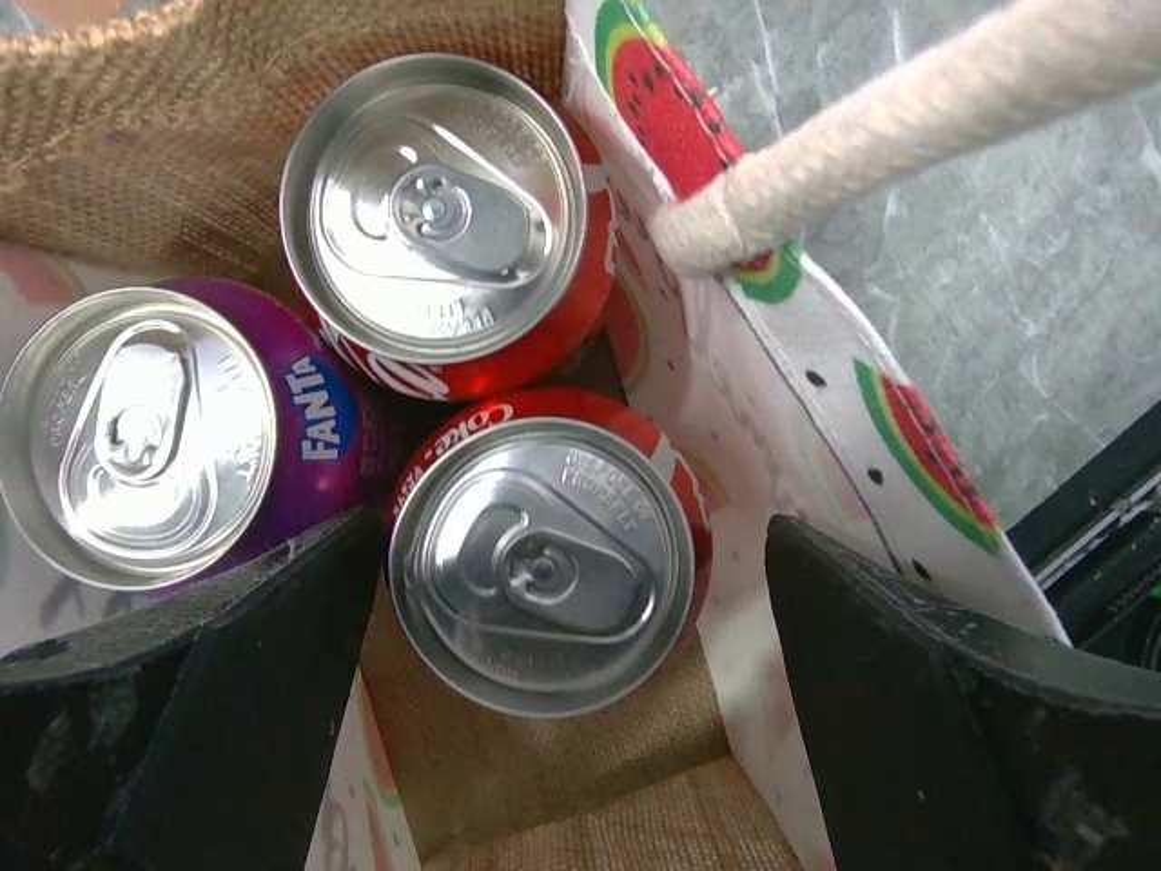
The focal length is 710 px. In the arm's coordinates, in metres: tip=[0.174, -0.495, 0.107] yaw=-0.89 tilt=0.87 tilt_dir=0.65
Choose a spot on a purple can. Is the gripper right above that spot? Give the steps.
Purple can: pixel (184, 427)
Where the gripper would land: (584, 529)
Error right in the image ≈ -0.072 m
Error up in the image ≈ 0.021 m
Image right, in the arm's axes = (cos(yaw), sin(yaw)) = (cos(-0.89), sin(-0.89)) = (0.629, -0.777)
Image up, in the arm's axes = (-sin(yaw), cos(yaw)) = (0.777, 0.629)
Move = error right × image right + error up × image up = -0.072 × (0.629, -0.777) + 0.021 × (0.777, 0.629) = (-0.029, 0.069) m
Target = tip + move = (0.174, -0.495) + (-0.029, 0.069) = (0.145, -0.426) m
Length of the move = √((-0.029)² + 0.069²) = 0.075 m
Lined up (within 0.02 m)? 0.075 ≥ 0.02, so no
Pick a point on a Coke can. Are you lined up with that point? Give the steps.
Coke can: pixel (445, 207)
Where the gripper would land: (584, 529)
Error right in the image ≈ -0.025 m
Error up in the image ≈ 0.059 m
Image right, in the arm's axes = (cos(yaw), sin(yaw)) = (cos(-0.89), sin(-0.89)) = (0.629, -0.777)
Image up, in the arm's axes = (-sin(yaw), cos(yaw)) = (0.777, 0.629)
Move = error right × image right + error up × image up = -0.025 × (0.629, -0.777) + 0.059 × (0.777, 0.629) = (0.030, 0.057) m
Target = tip + move = (0.174, -0.495) + (0.030, 0.057) = (0.204, -0.438) m
Length of the move = √(0.030² + 0.057²) = 0.064 m
Lined up (within 0.02 m)? 0.064 ≥ 0.02, so no
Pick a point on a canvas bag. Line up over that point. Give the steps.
Canvas bag: pixel (147, 127)
Where the gripper would land: (584, 529)
Error right in the image ≈ -0.070 m
Error up in the image ≈ 0.068 m
Image right, in the arm's axes = (cos(yaw), sin(yaw)) = (cos(-0.89), sin(-0.89)) = (0.629, -0.777)
Image up, in the arm's axes = (-sin(yaw), cos(yaw)) = (0.777, 0.629)
Move = error right × image right + error up × image up = -0.070 × (0.629, -0.777) + 0.068 × (0.777, 0.629) = (0.009, 0.097) m
Target = tip + move = (0.174, -0.495) + (0.009, 0.097) = (0.183, -0.398) m
Length of the move = √(0.009² + 0.097²) = 0.097 m
Already lined up (within 0.02 m)? 0.097 ≥ 0.02, so no
